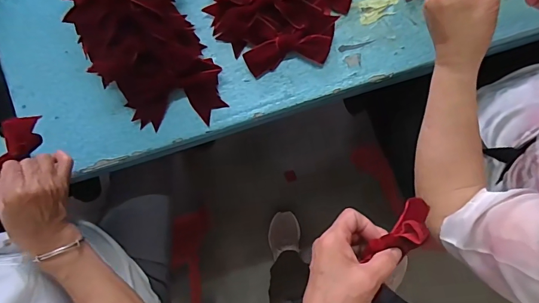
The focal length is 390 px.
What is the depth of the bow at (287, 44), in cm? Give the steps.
Opposite edges: (243, 58), (333, 34)
Real size ≈ 13.7 cm
Size in pixels = √((333 - 243)² + (58 - 34)²) = 93 px
Distance = focal length · real size / size in pixels = 390 · 13.7 / 93 = 57.5 cm
